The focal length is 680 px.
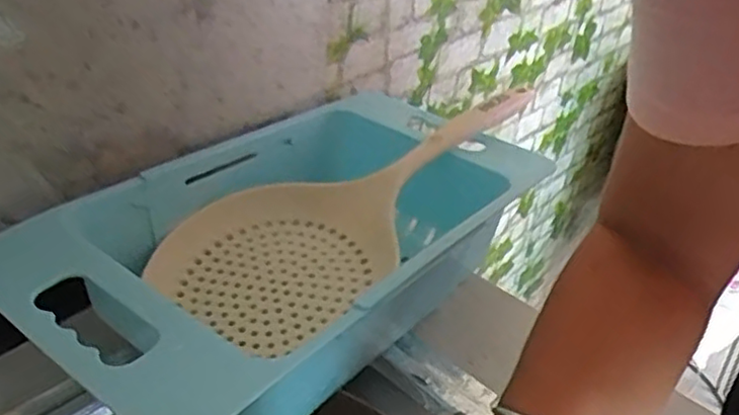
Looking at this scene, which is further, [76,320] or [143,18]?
[76,320]

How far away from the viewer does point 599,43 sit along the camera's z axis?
96.3cm

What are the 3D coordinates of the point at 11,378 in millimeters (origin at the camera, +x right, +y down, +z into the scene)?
(-212, 101, 400)

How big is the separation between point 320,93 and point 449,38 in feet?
0.588

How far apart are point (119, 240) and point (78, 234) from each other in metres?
0.038

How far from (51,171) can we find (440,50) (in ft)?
1.284

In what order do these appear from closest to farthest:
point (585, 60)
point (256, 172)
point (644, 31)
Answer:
point (644, 31) → point (256, 172) → point (585, 60)

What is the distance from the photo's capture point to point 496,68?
769mm

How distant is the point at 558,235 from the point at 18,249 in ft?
3.258

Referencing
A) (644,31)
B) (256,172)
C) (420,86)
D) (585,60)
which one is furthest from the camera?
(585,60)

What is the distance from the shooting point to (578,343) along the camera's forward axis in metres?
0.349

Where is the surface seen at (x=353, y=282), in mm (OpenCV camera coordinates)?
(-10, 48, 432)

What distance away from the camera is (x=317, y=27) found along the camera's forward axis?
1.716 feet

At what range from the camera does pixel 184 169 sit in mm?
446

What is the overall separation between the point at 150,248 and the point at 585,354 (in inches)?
11.00

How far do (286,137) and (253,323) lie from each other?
0.163m

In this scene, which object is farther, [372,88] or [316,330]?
[372,88]

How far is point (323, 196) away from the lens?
18.83 inches

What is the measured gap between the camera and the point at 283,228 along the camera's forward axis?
1.548 feet

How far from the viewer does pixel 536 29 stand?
802mm

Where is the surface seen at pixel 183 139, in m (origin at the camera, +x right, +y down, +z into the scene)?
(-0.130, -0.048, 0.472)

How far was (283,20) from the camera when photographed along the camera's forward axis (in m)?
0.493
